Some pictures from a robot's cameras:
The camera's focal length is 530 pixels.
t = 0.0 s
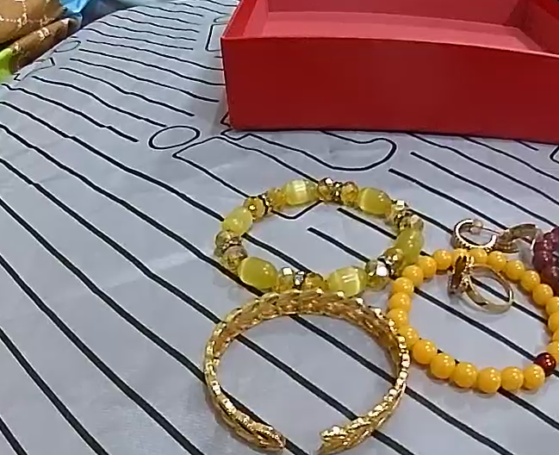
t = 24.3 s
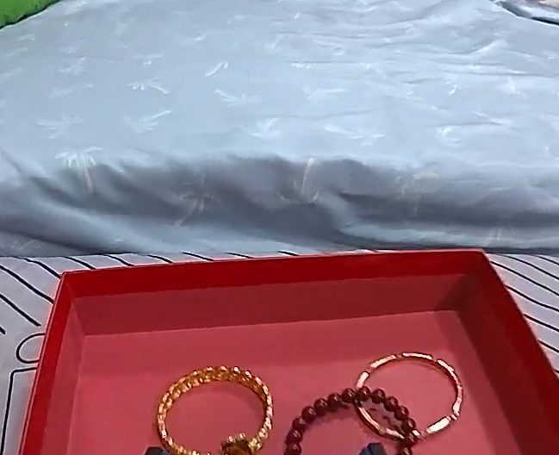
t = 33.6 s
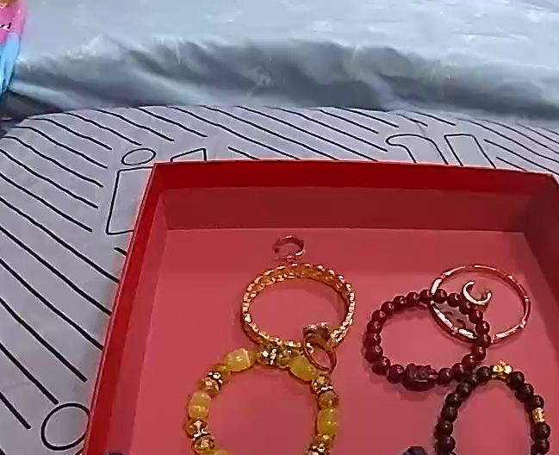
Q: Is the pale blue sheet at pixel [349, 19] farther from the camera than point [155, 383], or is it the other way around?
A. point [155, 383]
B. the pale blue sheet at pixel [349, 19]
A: B.
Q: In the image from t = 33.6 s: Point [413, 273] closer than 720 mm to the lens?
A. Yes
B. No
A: A.
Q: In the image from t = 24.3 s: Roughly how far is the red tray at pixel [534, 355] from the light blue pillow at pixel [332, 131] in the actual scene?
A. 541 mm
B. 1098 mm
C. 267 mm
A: C.
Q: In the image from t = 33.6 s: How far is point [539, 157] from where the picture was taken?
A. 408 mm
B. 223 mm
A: A.
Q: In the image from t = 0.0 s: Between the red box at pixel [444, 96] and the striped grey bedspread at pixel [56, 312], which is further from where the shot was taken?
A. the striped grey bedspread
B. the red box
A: B.
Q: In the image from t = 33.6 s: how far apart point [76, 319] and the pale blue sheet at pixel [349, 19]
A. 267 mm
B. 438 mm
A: B.
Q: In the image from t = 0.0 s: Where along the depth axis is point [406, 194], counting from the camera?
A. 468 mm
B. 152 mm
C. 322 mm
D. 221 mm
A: D.
